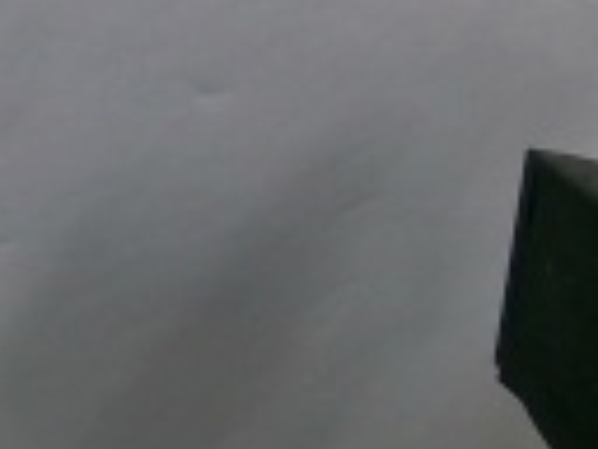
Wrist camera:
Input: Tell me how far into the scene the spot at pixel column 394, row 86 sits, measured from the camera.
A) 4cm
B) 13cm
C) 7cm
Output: B)
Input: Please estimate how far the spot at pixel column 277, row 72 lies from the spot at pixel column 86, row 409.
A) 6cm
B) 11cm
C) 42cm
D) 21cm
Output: A)
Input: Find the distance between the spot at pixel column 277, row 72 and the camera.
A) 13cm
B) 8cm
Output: A)
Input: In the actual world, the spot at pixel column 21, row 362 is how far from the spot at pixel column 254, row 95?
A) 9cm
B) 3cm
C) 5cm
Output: C)
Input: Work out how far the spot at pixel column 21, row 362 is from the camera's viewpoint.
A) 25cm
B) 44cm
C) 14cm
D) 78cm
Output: C)
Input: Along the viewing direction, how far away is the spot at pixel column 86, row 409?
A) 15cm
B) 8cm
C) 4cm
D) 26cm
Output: A)
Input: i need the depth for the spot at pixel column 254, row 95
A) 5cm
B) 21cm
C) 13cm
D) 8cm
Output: C)
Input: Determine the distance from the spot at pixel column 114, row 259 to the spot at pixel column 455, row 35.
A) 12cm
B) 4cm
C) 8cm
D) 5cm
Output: D)
